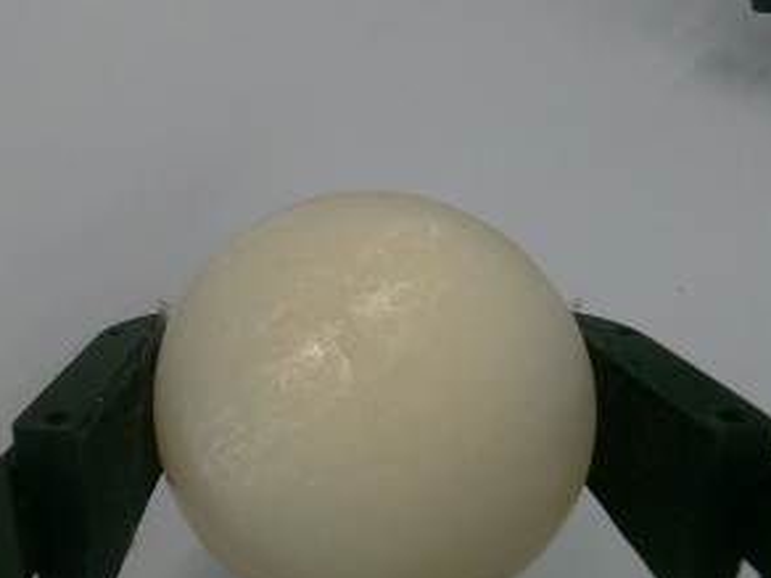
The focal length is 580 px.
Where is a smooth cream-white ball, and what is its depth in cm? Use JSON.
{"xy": [376, 389], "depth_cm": 7.1}
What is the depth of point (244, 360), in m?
0.075
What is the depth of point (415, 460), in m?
0.069
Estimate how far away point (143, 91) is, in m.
0.236
